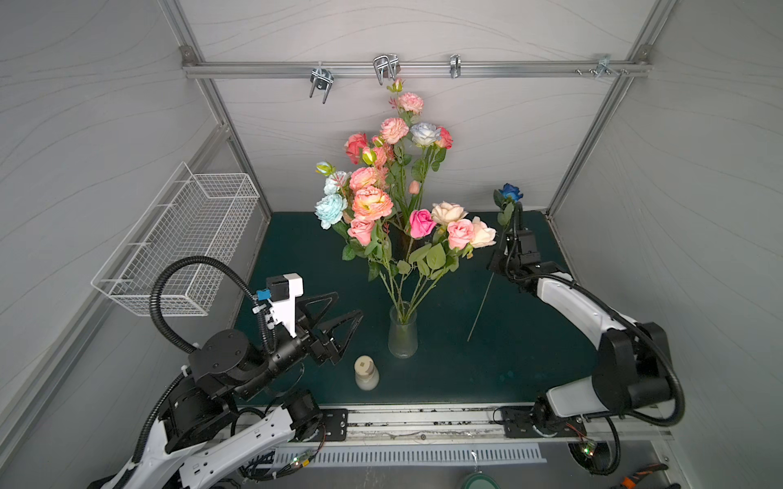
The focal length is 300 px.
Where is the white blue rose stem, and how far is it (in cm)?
(424, 134), 77.4 cm
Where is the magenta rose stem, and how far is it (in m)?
(422, 223), 0.583 m
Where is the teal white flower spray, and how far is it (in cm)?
(330, 210), 59.6 cm
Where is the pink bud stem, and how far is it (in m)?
(414, 188), 0.903 m
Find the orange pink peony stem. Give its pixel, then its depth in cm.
(370, 203), 55.8 cm
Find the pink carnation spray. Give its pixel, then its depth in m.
(384, 153), 0.802 m
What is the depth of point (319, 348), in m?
0.480
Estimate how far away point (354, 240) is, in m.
0.620
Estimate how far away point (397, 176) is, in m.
0.856
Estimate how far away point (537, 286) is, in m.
0.629
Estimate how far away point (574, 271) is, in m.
1.122
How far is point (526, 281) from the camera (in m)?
0.649
